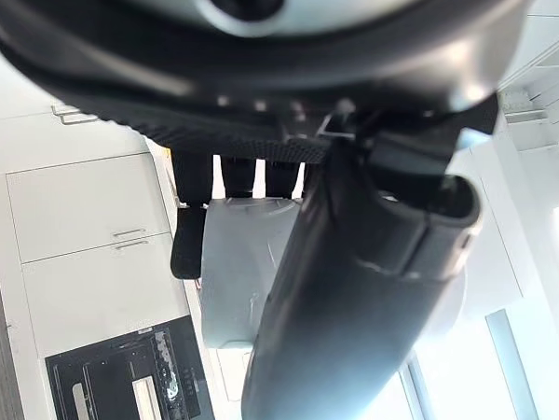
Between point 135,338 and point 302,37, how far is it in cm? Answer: Roughly 164.1 cm.
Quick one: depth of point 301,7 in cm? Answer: Estimated at 4.0 cm.
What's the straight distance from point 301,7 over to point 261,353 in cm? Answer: Around 7.1 cm.
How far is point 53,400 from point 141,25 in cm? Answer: About 182.8 cm.
